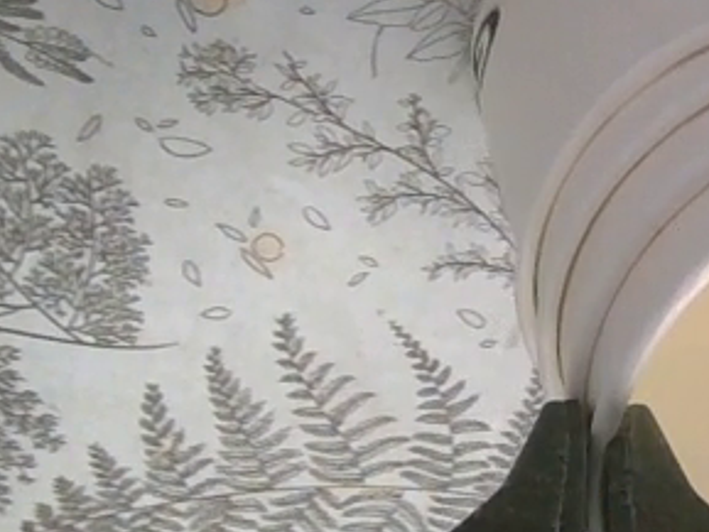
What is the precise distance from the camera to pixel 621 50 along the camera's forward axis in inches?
6.65

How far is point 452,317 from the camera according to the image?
0.974 ft

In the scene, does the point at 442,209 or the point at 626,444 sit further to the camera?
the point at 442,209

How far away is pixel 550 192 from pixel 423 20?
11.9 centimetres

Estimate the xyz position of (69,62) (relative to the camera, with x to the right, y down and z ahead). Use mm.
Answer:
(-62, -46, 265)

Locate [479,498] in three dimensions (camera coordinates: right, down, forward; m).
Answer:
(0.038, 0.070, 0.315)

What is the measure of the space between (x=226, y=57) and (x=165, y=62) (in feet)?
0.045

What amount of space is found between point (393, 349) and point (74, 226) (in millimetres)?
85

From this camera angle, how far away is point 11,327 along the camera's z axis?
0.281 metres

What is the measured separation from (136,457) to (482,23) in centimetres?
14.4

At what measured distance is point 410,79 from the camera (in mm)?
276

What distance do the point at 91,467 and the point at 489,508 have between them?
210mm

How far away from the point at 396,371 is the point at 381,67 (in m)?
0.083

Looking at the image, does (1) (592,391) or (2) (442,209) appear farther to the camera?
(2) (442,209)

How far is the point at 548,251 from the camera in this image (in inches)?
6.24

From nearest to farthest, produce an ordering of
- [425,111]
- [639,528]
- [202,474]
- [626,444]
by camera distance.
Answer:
[639,528], [626,444], [425,111], [202,474]

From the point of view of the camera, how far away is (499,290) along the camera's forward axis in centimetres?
29.7

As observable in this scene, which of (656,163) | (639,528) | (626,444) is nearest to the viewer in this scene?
(639,528)

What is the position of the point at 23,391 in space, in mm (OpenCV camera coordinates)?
(-78, 31, 286)

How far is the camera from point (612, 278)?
13.4cm

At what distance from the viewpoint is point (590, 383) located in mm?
135

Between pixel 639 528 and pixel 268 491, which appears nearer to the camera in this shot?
pixel 639 528

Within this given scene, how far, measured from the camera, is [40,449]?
0.291 meters
